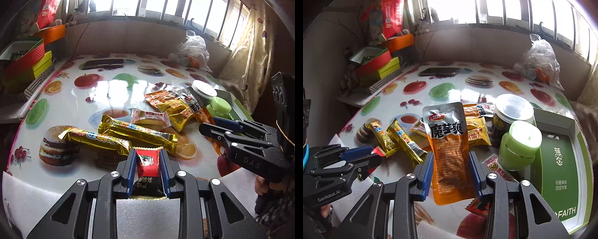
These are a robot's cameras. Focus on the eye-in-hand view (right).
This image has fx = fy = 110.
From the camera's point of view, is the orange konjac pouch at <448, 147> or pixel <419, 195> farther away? The orange konjac pouch at <448, 147>.
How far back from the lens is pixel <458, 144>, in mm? 126 mm.
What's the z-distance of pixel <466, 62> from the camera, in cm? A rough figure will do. 51 cm.
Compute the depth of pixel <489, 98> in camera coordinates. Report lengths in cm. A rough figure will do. 28 cm.
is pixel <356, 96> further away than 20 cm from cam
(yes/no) Yes.
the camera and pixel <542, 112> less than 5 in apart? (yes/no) No.
